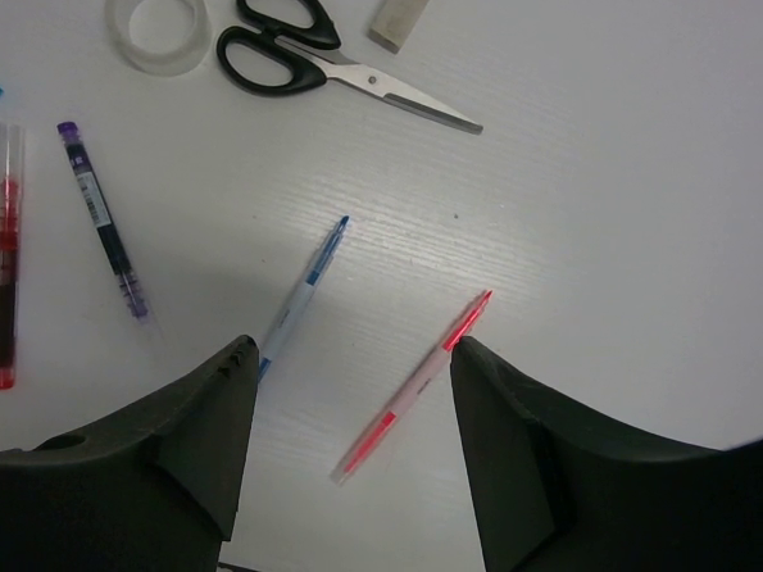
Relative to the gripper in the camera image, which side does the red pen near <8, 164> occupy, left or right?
left
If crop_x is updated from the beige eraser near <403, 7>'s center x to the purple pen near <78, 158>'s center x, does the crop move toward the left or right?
left
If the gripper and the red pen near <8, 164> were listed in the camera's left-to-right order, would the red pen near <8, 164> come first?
yes
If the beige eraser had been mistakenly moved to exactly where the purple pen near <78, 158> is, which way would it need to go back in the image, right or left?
right
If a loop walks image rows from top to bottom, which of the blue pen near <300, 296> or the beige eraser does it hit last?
the blue pen
